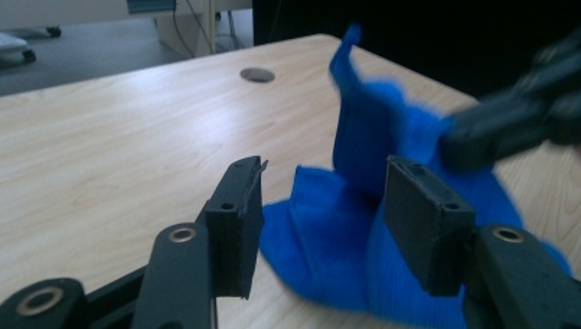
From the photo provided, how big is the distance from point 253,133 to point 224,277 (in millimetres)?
263

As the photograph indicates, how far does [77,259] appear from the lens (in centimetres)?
19.8

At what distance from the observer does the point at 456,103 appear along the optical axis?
46.2 centimetres

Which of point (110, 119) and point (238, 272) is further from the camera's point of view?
point (110, 119)

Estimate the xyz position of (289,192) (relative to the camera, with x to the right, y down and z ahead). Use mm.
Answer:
(-1, 24, 271)

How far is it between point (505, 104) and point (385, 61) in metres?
0.46

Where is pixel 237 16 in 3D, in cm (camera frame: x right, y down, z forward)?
(-37.8, -104.8, 220.6)

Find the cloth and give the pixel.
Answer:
[388, 228]

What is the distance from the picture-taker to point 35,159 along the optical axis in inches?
10.17

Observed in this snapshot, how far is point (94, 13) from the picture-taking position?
1200mm

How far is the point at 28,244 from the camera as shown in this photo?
0.661 feet

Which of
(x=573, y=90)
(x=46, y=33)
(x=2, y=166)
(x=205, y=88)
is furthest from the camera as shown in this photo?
(x=46, y=33)

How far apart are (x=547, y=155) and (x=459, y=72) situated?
76.9 cm

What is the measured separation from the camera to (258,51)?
0.51 metres

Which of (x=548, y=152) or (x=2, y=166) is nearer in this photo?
(x=2, y=166)

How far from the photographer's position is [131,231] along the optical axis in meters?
0.22

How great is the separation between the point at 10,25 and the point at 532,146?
4.864 ft

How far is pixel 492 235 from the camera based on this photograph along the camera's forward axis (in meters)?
0.06
